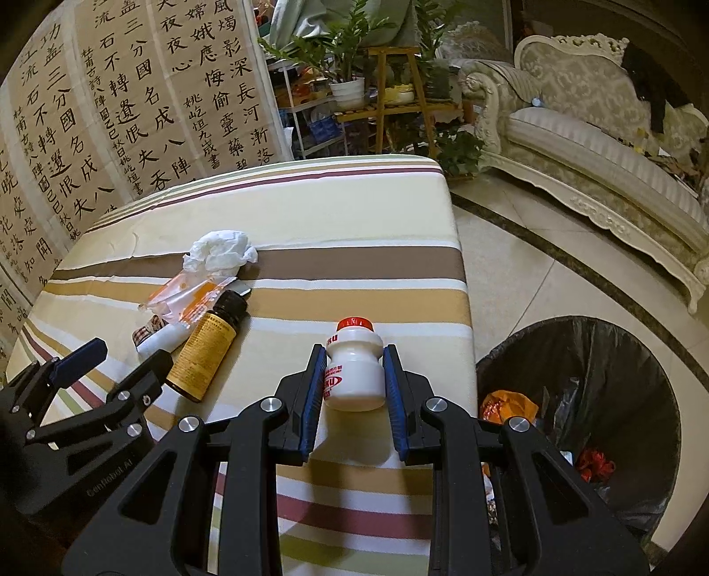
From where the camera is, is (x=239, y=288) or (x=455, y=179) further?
(x=455, y=179)

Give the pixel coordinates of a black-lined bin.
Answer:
(589, 399)

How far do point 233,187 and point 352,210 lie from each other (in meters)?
0.181

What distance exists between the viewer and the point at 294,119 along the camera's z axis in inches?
42.11

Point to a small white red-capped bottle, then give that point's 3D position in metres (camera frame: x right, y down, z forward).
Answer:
(355, 363), at (0.000, 0.030, 0.104)

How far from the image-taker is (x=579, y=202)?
37.91 inches

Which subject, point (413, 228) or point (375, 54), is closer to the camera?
point (413, 228)

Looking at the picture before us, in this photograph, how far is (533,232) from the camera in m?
1.046

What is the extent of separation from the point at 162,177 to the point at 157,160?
6.9 centimetres

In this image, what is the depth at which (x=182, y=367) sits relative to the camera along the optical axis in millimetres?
120

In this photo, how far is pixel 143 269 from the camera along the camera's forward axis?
223mm

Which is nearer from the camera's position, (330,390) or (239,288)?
(330,390)

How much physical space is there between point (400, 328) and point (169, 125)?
97.0 cm

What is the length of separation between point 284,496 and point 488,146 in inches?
62.52

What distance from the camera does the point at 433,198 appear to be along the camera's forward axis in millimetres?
221

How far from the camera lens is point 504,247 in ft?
3.331

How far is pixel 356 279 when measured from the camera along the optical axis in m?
0.171

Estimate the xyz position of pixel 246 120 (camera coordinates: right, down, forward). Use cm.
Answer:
(-39.5, -60.0, 80.2)

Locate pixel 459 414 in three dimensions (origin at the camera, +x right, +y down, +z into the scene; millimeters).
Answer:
(31, 39, 72)
